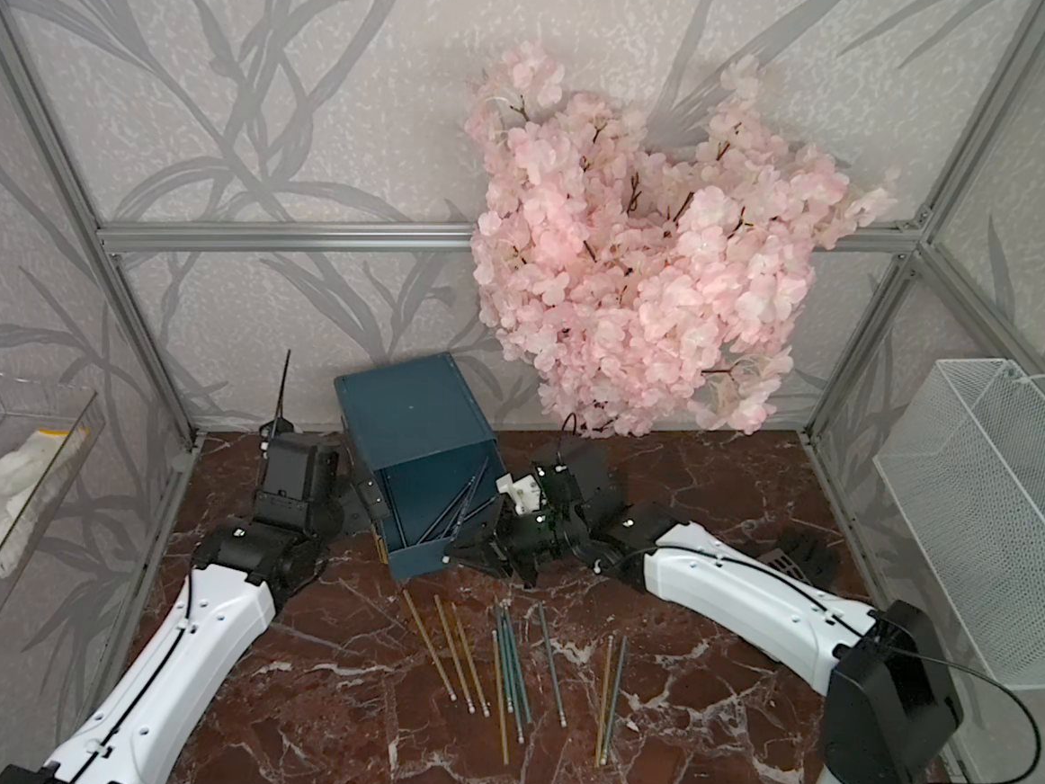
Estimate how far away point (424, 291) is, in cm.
105.8
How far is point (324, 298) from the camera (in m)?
1.06
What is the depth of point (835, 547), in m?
1.07
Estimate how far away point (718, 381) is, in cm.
72.6
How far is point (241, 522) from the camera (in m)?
0.57
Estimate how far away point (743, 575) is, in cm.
54.9
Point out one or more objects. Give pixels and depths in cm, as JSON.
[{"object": "green pencil beside yellow", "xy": [606, 747], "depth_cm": 86.0}, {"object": "yellow pencil", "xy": [611, 640], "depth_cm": 96.0}, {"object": "green pencil bundle", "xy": [512, 658], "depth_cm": 93.7}, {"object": "pink blossom artificial tree", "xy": [638, 292], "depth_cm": 63.5}]
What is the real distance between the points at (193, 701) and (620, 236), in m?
0.61
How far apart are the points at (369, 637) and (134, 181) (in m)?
0.72
